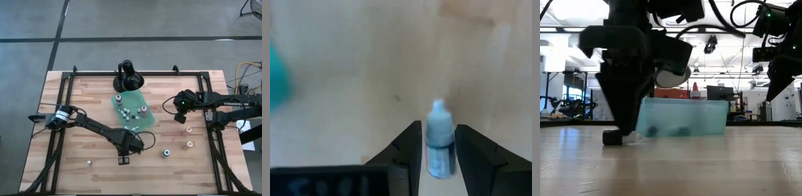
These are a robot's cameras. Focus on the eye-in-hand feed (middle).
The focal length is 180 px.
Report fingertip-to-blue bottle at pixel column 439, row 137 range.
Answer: 0.010 meters
